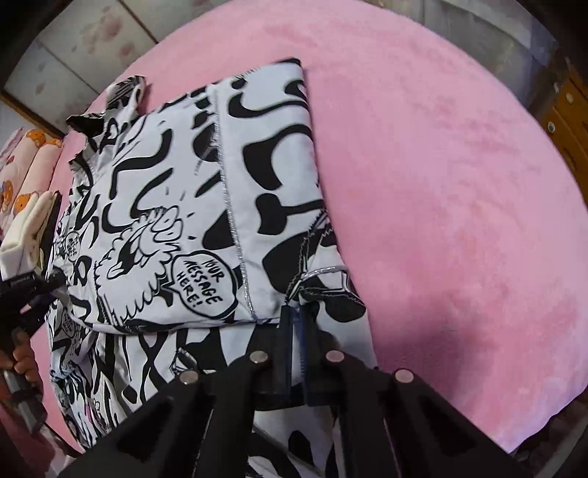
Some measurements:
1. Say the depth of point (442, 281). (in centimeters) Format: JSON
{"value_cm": 11.9}
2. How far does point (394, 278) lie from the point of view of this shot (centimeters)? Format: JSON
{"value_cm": 12.8}
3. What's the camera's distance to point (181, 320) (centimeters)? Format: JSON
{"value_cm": 13.5}
